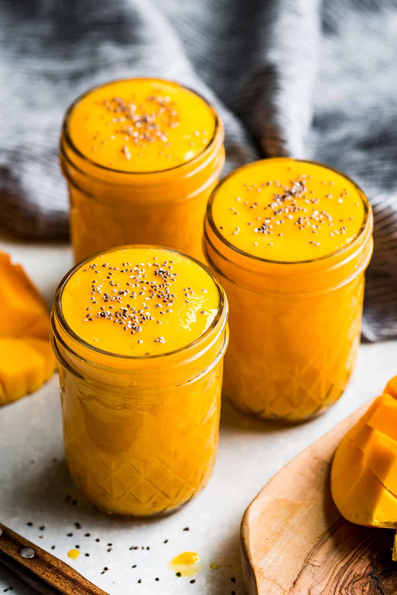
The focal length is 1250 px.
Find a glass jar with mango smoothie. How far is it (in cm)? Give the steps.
Pixel: (139, 376)
Edges: (139, 248), (142, 514)
Span in pixels = sqrt((142 - 139)^2 + (514 - 248)^2) = 266 px
Actual span ≈ 10.9 cm
Distance = focal length * actual span / span in pixels = 1250 * 10.9 / 266 = 51.2 cm
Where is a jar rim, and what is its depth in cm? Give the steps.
Pixel: (137, 358)
Edges: (52, 312), (227, 308)
Span in pixels = sqrt((227 - 52)^2 + (312 - 308)^2) = 175 px
Actual span ≈ 7.0 cm
Distance = focal length * actual span / span in pixels = 1250 * 7.0 / 175 = 50.0 cm
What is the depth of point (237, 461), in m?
0.572
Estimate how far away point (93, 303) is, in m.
0.506
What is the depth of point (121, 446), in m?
0.513
